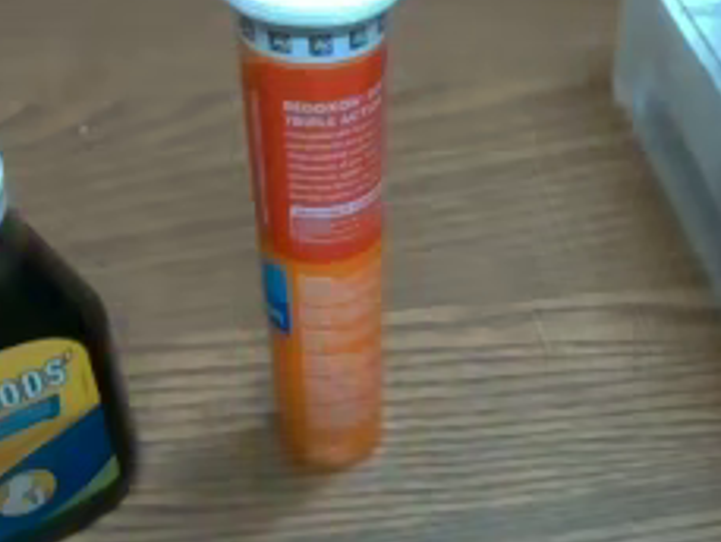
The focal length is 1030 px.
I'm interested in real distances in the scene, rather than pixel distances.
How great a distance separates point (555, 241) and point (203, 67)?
0.154m

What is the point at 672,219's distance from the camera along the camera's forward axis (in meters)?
0.336

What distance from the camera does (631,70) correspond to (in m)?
0.366

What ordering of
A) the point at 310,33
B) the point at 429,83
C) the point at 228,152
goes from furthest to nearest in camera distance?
the point at 429,83 > the point at 228,152 > the point at 310,33

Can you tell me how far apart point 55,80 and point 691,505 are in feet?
0.881

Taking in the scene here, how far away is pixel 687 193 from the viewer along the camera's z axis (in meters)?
0.327

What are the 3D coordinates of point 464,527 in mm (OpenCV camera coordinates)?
(26, 64, 253)

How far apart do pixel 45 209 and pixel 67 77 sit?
0.073 m

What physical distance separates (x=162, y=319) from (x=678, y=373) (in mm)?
150

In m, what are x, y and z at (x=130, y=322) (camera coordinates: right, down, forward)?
(-0.063, 0.015, 0.306)

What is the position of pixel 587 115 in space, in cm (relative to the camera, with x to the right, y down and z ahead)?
(8.5, -5.8, 37.8)

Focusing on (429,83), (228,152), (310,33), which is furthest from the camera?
(429,83)

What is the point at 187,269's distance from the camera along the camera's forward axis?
1.051ft

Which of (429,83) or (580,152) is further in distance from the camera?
(429,83)

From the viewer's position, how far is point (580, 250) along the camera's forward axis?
0.325 meters

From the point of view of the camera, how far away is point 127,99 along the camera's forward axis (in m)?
0.384

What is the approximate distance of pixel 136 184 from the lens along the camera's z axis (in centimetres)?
35.0

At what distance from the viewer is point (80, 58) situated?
40.2cm

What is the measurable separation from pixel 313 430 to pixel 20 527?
6.9 centimetres

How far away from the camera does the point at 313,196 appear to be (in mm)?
201

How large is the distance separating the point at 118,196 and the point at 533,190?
0.443 feet

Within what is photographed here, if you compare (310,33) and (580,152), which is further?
(580,152)
